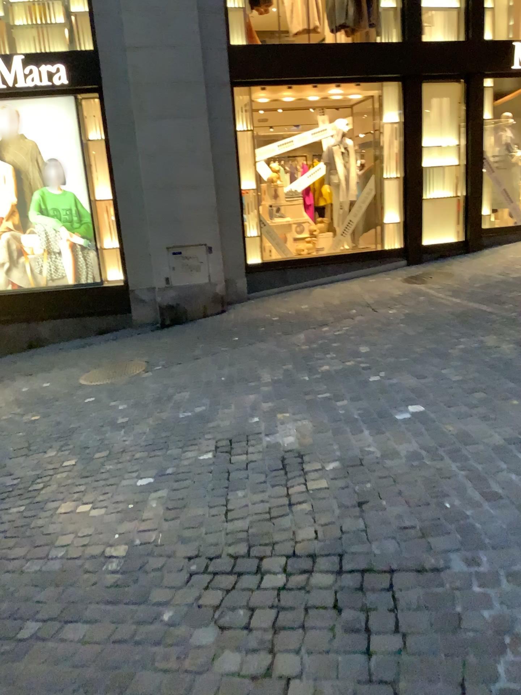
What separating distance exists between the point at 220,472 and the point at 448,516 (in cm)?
128

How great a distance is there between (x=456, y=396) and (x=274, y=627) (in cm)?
222

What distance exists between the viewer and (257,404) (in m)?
4.25

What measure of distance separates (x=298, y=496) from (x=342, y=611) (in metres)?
0.85

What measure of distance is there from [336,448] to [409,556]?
1.11m

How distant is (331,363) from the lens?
4.94 metres

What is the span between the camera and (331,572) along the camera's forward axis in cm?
216

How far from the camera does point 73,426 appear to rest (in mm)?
4527

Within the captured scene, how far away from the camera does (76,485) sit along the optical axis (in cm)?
335

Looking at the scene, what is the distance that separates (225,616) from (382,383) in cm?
254

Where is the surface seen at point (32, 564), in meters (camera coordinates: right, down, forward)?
(-1.01, 1.00, 2.57)

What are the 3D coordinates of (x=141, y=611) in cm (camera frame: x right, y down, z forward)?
(-43, 99, 211)

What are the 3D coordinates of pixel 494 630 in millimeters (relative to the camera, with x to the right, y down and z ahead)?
(714, 882, 1752)

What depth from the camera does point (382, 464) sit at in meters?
2.96

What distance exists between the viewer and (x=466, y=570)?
204 centimetres

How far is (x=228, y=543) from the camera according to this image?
2482mm

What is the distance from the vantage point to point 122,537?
2.67 metres

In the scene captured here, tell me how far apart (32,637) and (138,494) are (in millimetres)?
1081
